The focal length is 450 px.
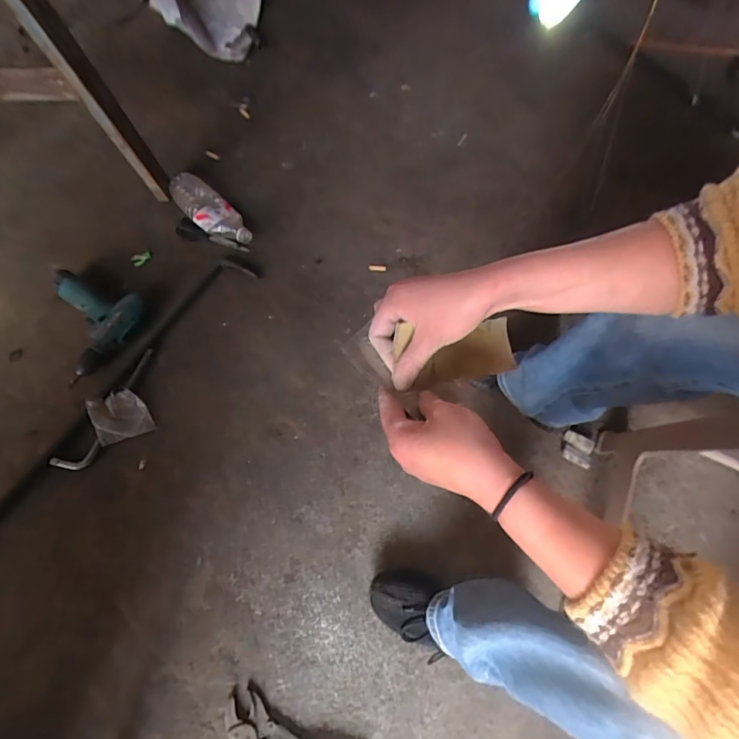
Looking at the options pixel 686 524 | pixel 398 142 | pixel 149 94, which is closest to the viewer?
pixel 686 524

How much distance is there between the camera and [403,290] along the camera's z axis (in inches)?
15.41

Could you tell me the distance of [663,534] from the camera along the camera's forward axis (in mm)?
810

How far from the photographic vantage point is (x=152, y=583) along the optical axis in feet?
2.361

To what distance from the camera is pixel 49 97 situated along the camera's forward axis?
645 mm

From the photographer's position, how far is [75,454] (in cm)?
76.0

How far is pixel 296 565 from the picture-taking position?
74.4 centimetres

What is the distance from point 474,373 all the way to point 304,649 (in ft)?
1.792

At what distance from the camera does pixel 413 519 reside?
0.791 metres

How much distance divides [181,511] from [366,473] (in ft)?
1.044

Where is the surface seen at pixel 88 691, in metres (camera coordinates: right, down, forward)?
(-0.421, 0.482, 0.674)

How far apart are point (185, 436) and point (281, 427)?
16.7 cm

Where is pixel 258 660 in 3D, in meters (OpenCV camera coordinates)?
(-0.170, 0.446, 0.690)

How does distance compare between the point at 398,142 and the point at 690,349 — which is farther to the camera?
the point at 398,142

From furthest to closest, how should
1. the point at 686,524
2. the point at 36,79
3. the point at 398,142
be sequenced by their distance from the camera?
the point at 398,142 > the point at 686,524 > the point at 36,79

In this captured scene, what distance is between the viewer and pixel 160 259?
0.895 m

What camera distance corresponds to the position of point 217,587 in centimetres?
72.2

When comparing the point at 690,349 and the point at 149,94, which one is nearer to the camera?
the point at 690,349

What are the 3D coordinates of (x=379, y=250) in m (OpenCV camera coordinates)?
(0.022, -0.256, 0.967)

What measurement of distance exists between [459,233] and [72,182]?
0.818 meters

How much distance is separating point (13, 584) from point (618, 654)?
0.823m

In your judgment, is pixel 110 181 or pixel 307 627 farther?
pixel 110 181

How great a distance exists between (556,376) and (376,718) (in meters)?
0.581
